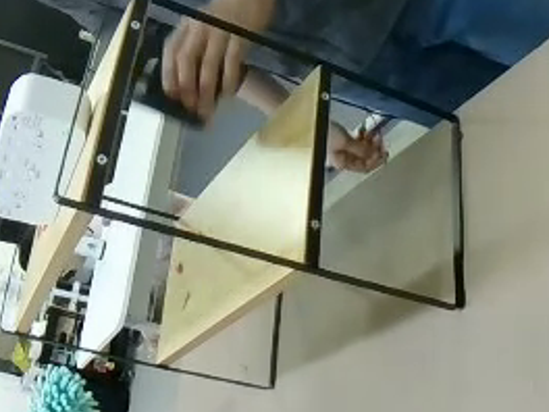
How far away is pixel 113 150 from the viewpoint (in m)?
0.559

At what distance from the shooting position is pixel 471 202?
0.678 m

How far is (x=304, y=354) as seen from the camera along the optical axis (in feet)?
2.993

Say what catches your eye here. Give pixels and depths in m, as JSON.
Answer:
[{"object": "shelf", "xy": [267, 184], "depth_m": 0.714}]

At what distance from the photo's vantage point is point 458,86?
1.014 m

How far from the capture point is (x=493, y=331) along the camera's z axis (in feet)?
1.969

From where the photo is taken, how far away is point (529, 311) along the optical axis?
56.9 cm

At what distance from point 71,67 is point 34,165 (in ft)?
19.495

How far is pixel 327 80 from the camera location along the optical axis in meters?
0.671

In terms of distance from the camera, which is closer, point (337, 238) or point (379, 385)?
point (379, 385)

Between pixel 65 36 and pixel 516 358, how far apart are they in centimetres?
623.0

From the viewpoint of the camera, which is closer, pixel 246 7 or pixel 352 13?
pixel 246 7

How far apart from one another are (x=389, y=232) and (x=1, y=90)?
5.744m

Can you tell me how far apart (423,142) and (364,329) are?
21.1 cm

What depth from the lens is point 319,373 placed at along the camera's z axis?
0.862 m

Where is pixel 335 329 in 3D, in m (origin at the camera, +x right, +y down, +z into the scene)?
(0.069, 0.143, 0.855)

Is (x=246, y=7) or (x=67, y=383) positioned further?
(x=67, y=383)

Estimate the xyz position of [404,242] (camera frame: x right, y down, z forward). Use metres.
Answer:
(0.134, 0.038, 0.767)
